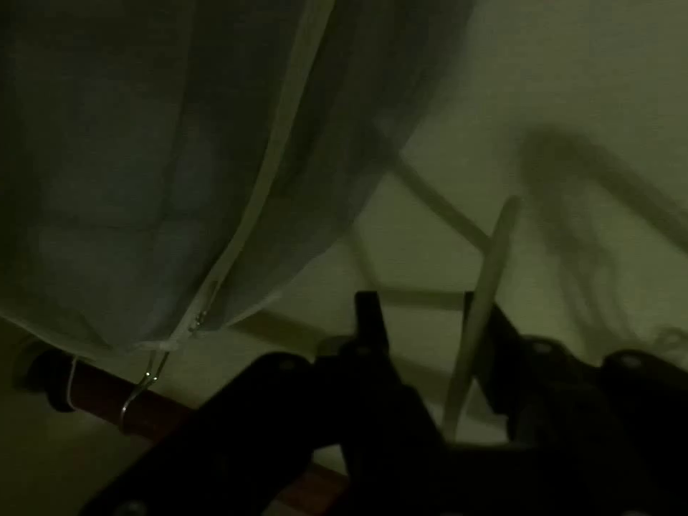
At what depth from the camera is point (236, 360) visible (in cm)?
61.0

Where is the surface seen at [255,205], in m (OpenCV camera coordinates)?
(-0.059, -0.035, 0.346)

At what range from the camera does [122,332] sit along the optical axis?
0.999 feet

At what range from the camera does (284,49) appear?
318mm

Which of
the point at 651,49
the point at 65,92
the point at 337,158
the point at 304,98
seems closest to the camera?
the point at 65,92

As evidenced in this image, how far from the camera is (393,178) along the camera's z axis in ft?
1.816

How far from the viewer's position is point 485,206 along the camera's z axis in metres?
0.534

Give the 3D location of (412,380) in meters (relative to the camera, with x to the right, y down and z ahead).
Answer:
(0.072, 0.130, 0.560)

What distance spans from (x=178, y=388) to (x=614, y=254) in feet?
1.641

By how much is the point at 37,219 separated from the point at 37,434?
276 mm

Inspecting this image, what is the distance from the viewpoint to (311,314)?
0.585 meters

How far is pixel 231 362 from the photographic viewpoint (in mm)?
612

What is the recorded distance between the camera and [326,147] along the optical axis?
1.327ft

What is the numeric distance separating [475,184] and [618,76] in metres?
0.159

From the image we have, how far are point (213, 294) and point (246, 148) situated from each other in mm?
106

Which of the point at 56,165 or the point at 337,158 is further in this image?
the point at 337,158

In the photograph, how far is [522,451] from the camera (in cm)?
9.9

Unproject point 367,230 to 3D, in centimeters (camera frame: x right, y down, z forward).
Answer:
(2.5, -3.0, 56.3)

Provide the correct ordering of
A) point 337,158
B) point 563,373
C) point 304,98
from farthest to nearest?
point 337,158, point 304,98, point 563,373

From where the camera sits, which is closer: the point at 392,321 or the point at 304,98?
the point at 304,98

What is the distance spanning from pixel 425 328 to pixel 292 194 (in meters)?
0.241

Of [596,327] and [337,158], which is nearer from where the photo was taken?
[337,158]

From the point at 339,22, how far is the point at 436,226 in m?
0.244
